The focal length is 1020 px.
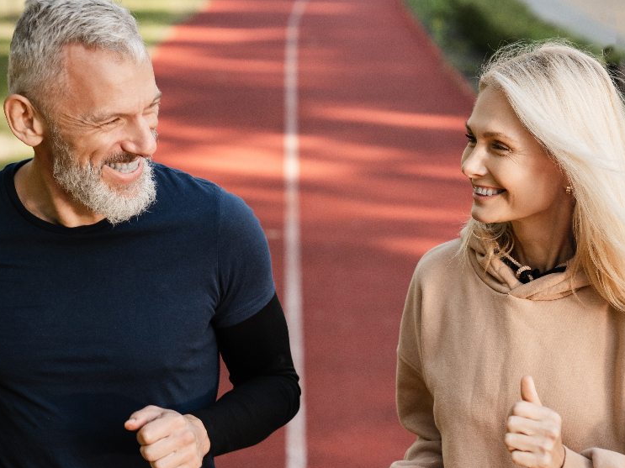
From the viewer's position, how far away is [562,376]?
7.20 feet

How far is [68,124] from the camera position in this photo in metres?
2.37

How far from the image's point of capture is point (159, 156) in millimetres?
14039

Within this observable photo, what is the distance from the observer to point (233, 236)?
251 centimetres

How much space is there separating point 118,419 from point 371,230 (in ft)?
27.5

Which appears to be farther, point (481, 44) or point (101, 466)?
point (481, 44)

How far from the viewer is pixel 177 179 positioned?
2.57 metres

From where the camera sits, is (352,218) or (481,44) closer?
(352,218)

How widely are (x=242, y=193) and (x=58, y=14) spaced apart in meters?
9.89

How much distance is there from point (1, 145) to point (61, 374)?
12430mm

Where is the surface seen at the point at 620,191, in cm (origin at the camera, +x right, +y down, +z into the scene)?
(65, -9, 217)

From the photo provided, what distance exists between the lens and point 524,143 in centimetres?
222

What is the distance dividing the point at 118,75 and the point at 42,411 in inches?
31.9

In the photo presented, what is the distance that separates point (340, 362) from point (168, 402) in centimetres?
521

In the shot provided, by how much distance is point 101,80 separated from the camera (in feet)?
7.65

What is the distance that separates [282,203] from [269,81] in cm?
815

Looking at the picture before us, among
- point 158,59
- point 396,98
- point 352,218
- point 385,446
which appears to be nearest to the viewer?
point 385,446

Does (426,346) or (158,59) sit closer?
(426,346)

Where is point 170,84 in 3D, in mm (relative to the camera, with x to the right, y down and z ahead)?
(-2634, -2771, 18948)

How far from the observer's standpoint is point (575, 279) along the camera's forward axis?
2226 mm

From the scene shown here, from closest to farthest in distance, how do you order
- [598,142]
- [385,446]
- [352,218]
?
[598,142] < [385,446] < [352,218]

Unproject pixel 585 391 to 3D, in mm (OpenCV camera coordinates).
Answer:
(584, 339, 2183)

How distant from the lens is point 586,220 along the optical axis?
7.15 ft
